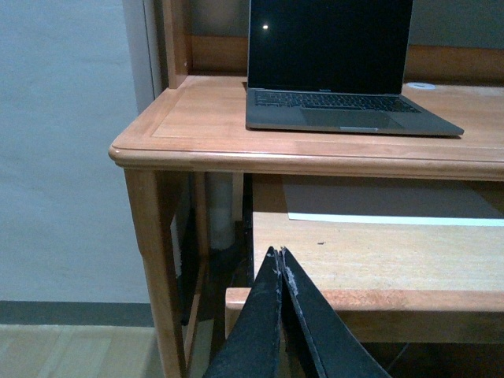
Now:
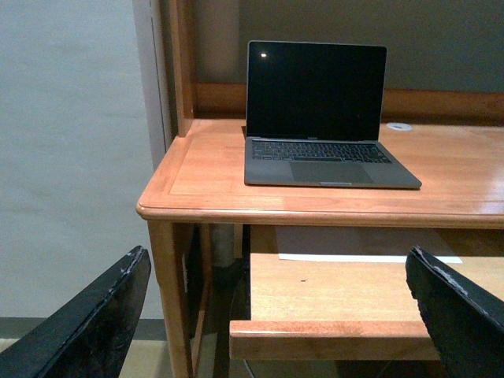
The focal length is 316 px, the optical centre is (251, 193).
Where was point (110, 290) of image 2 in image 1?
on the gripper
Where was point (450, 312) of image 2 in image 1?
on the gripper
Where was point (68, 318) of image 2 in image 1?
on the gripper
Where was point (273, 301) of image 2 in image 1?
hidden
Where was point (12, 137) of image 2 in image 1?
out of view
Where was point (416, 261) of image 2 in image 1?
on the gripper
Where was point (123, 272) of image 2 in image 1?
on the gripper
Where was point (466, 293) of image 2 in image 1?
on the gripper
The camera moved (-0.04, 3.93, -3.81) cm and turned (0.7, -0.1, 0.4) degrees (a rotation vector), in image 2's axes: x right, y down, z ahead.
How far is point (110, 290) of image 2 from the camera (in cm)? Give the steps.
Same point in image 1: it moves with the camera, so can't triangulate
Estimated depth ≈ 7.7 cm
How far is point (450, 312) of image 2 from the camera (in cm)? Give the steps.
Same point in image 1: it moves with the camera, so can't triangulate
Estimated depth ≈ 8.0 cm
